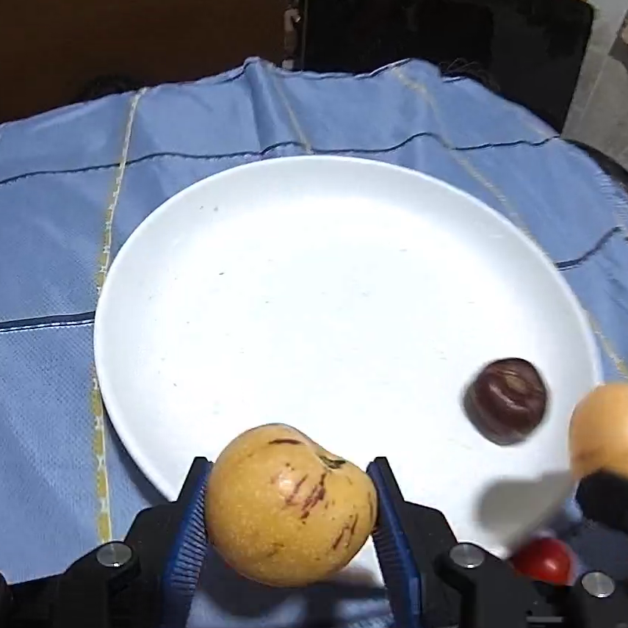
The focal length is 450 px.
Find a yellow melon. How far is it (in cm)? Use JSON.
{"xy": [292, 505], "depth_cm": 8.8}
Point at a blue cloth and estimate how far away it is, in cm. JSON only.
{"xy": [2, 258], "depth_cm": 25.5}
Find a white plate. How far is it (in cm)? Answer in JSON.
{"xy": [296, 287], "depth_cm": 24.9}
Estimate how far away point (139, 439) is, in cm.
16.2
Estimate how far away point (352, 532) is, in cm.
9.2
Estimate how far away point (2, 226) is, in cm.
27.3
